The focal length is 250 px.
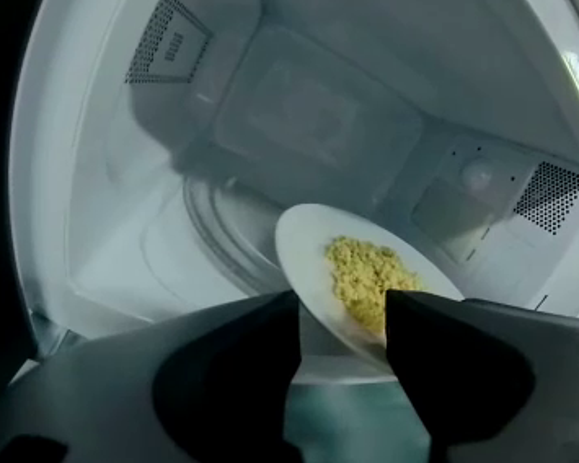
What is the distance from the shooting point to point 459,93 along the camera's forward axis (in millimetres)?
173

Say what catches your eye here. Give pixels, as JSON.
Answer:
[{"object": "turntable ring", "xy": [206, 222]}]

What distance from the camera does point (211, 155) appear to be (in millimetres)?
261

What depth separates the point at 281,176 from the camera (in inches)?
13.66

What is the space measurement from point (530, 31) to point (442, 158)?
243 millimetres

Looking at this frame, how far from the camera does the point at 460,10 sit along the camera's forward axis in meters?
0.067

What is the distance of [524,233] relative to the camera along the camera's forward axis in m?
0.158

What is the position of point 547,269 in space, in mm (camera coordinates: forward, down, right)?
(137, 45, 202)

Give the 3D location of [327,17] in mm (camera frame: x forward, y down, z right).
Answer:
(166, -190, 26)

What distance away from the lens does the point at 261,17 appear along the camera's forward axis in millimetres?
212

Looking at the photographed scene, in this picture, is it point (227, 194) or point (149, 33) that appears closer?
point (149, 33)

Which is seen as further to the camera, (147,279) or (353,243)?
(353,243)

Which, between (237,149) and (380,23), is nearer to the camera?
(380,23)

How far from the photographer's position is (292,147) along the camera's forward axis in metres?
0.337

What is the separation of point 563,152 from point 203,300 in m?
0.275

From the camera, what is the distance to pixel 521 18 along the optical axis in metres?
0.046

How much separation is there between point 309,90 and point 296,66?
0.037 meters

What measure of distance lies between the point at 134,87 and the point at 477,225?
0.307m
